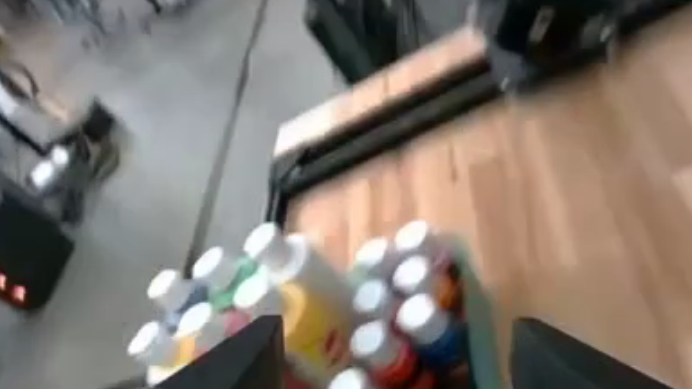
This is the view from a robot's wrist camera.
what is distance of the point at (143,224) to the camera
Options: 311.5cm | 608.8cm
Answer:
311.5cm
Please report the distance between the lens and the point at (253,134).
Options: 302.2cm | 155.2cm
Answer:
302.2cm
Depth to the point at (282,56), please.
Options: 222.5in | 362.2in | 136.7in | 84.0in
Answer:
136.7in
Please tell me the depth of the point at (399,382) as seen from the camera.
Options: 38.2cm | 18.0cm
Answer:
38.2cm
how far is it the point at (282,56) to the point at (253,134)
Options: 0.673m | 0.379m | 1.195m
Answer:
0.673m
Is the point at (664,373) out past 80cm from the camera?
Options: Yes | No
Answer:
No
